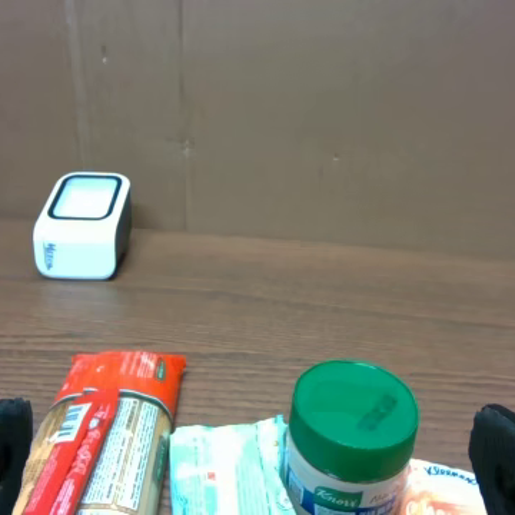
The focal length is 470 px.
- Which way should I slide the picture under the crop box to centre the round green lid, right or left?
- left
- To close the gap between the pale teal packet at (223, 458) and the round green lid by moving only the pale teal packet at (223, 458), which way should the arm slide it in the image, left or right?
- right
